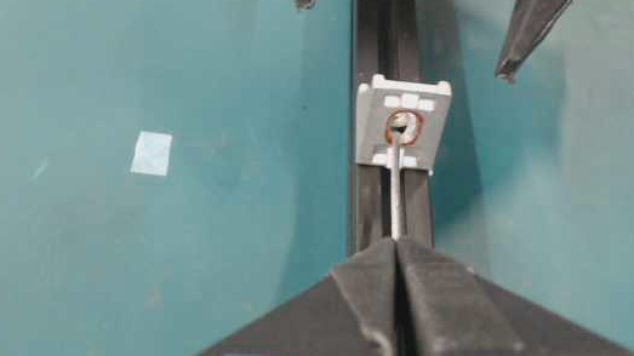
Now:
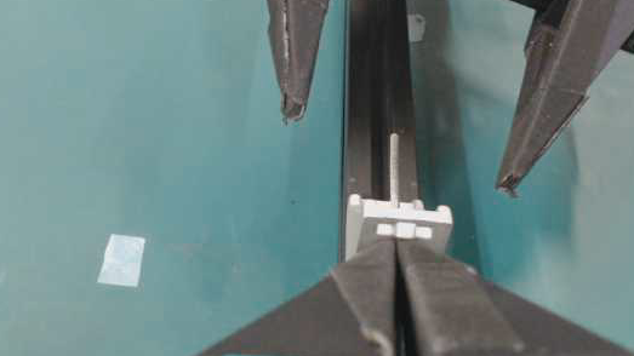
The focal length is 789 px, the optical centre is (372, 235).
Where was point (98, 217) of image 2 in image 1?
[128, 117]
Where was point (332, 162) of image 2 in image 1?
[341, 76]
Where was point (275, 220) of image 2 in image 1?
[289, 124]
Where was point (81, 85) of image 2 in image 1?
[107, 2]
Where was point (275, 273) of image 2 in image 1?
[290, 169]
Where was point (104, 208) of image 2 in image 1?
[133, 110]
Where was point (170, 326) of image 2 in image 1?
[196, 210]
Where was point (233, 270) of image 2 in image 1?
[251, 165]
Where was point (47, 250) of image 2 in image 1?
[83, 143]
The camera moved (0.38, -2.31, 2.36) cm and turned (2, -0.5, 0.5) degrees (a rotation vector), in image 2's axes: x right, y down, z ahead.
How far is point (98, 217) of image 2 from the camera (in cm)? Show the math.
In image 1: (128, 117)
Lens distortion: small
Without the rotation = (128, 117) rotated by (-2, 0.5, -0.5) degrees = (136, 147)
Disparity in y = 147 − 217 = -70 px
Pixels from centre = 147 − 235 = -88 px
Depth = (focal length × move down − pixels from centre × move ahead) / disparity = (789 × (-2.31) − (-88) × 2.36) / (-70) = (-1822.59 − (-207.68)) / (-70) = -1614.91 / (-70) = 23.1 cm
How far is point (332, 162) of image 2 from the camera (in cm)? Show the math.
In image 1: (341, 76)
Lens distortion: small
Without the rotation = (341, 76) rotated by (-2, 0.5, -0.5) degrees = (347, 105)
Disparity in y = 105 − 162 = -57 px
Pixels from centre = 105 − 235 = -130 px
Depth = (focal length × move down − pixels from centre × move ahead) / disparity = (789 × (-2.31) − (-130) × 2.36) / (-57) = (-1822.59 − (-306.8)) / (-57) = -1515.79 / (-57) = 26.6 cm
